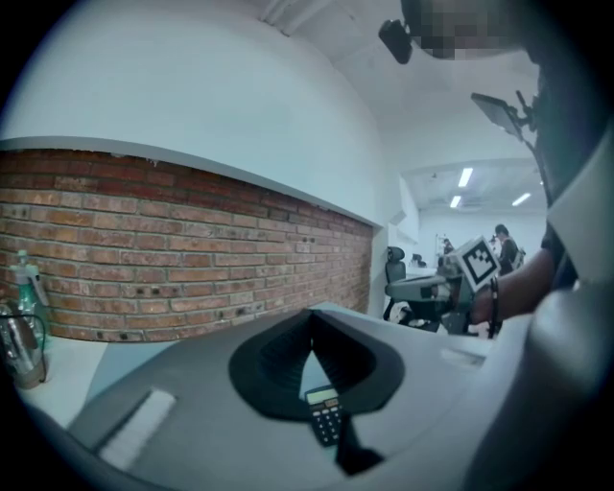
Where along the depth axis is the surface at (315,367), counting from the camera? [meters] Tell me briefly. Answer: In camera coordinates, the surface at (315,367) has a depth of 0.403 meters.
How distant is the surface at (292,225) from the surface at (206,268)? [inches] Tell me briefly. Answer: Straight-line distance, the surface at (206,268) to the surface at (292,225): 18.6 inches.
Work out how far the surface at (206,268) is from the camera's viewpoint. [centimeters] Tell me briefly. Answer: From the lens, the surface at (206,268) is about 49.6 centimeters away.
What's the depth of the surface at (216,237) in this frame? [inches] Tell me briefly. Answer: In this image, the depth of the surface at (216,237) is roughly 20.6 inches.
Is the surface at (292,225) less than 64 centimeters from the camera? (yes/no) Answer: no
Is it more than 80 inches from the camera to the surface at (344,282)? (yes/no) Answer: no
